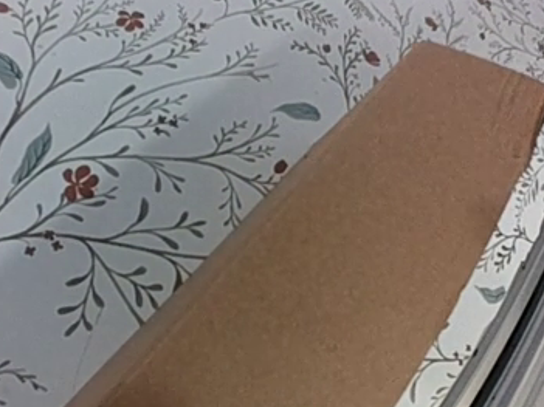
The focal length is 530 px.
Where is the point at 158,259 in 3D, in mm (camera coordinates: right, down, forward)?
(-44, 22, 203)

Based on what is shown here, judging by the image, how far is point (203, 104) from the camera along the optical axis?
237mm

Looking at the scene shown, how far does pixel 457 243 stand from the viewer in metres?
0.141

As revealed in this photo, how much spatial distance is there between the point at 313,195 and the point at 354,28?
8.12 inches

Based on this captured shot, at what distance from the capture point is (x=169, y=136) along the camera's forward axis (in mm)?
223

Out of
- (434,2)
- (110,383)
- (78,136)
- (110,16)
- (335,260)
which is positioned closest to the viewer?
(110,383)

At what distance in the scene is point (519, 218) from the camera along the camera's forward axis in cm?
32.1

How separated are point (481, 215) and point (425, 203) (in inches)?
0.79

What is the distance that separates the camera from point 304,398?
108 millimetres

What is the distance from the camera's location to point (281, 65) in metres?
0.268

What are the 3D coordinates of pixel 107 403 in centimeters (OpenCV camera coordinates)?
(-3.1, 3.9, 9.4)

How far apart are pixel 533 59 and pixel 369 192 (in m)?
0.362

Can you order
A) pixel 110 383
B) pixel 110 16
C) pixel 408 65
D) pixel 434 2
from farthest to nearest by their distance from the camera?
pixel 434 2, pixel 110 16, pixel 408 65, pixel 110 383

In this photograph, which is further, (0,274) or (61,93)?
(61,93)

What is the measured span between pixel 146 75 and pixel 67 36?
4.1 centimetres

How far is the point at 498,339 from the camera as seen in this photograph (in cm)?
28.1

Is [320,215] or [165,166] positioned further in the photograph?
[165,166]

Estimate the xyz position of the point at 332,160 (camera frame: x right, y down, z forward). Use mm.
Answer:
(16, -12, 140)

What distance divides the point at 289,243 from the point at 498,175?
0.079 m

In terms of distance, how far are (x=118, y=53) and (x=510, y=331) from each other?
265 mm

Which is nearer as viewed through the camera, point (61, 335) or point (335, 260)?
point (335, 260)

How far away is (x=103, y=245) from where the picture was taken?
0.637 feet

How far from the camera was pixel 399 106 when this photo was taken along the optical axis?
158 millimetres
